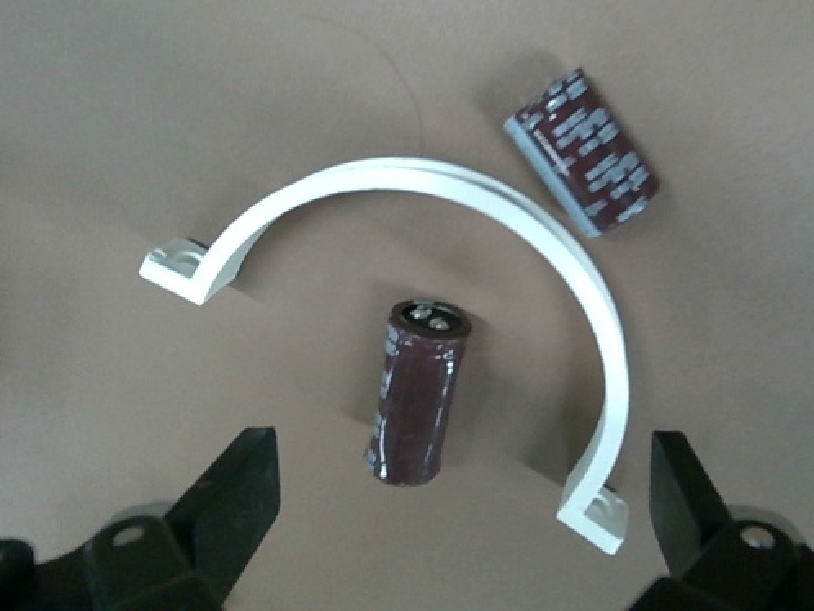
Does hugging the left side of the frame give more or less clearance from the white curved bracket at (188, 268) than hugging the right side? Answer: Less.
Taking x as the pixel column, increasing rightward, which object would argmax over x return: the dark cylindrical capacitor at (427, 332) or the white curved bracket at (188, 268)? Answer: The dark cylindrical capacitor.
